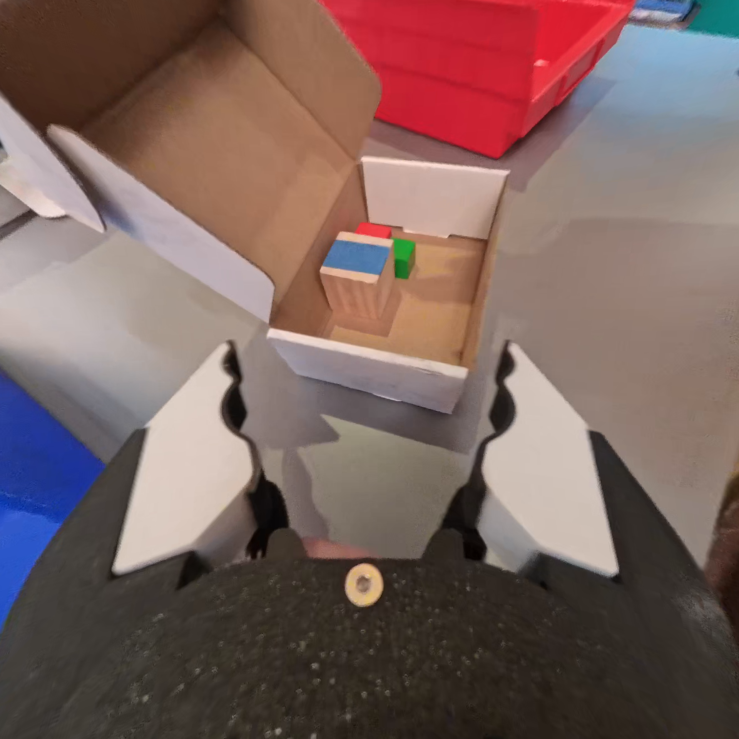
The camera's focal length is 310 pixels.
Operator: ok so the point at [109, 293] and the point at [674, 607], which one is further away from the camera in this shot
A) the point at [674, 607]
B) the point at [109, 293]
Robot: B)
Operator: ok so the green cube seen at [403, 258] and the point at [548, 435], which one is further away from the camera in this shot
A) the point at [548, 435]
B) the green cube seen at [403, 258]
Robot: B)
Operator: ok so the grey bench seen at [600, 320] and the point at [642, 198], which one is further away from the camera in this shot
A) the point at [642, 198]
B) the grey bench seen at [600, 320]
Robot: A)
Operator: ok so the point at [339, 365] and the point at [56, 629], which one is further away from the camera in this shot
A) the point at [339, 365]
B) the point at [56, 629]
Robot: A)
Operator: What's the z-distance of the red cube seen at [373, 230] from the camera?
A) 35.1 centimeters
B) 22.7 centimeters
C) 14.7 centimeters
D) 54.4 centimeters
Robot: B)
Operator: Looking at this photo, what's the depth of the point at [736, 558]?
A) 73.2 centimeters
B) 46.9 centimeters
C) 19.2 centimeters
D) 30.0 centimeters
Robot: C)
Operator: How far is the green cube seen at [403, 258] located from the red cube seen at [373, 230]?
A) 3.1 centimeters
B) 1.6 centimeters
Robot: A)
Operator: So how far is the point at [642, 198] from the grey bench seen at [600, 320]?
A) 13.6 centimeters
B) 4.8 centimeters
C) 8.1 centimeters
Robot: A)
